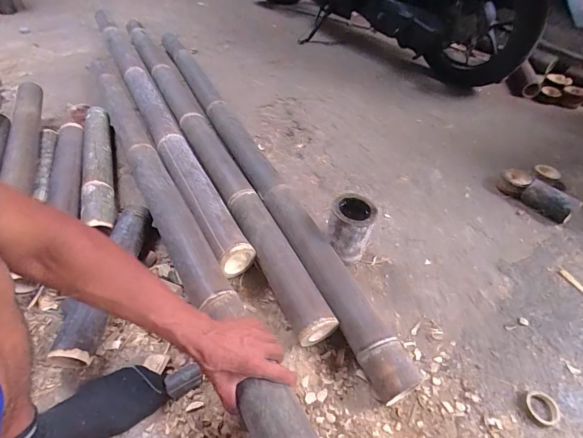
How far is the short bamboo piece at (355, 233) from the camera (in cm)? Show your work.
Endpoints: (367, 198), (344, 262)
Physical span ≈ 15.5 cm
Span in the image = sqrt((367 - 344)^2 + (262 - 198)^2) = 68 px
Focal length ≈ 330 px
Depth = focal length * physical span / span in the image = 330 * 15.5 / 68 = 75.2 cm
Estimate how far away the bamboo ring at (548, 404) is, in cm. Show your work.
Endpoints: (527, 392), (557, 423)
Physical span ≈ 7.5 cm
Span in the image = sqrt((557 - 527)^2 + (423 - 392)^2) = 43 px
Depth = focal length * physical span / span in the image = 330 * 7.5 / 43 = 57.6 cm
